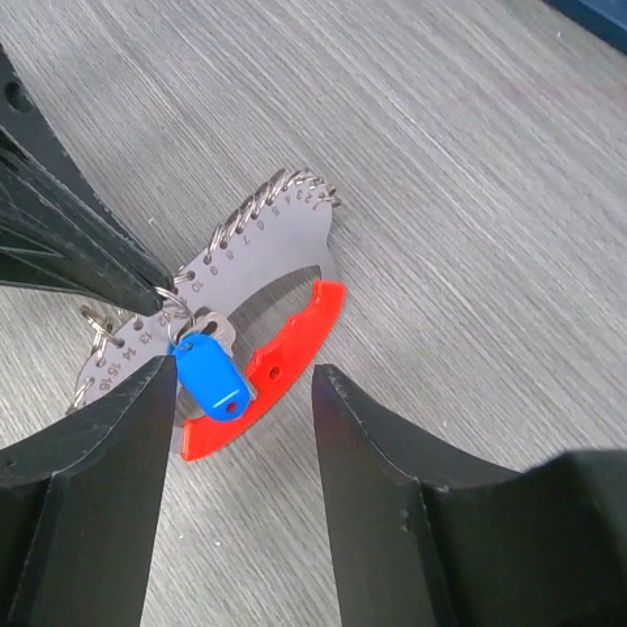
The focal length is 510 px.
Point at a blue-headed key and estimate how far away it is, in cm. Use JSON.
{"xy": [212, 374], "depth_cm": 21.2}
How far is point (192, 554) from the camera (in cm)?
24.6
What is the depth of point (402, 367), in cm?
26.0
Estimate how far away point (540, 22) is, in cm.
30.2
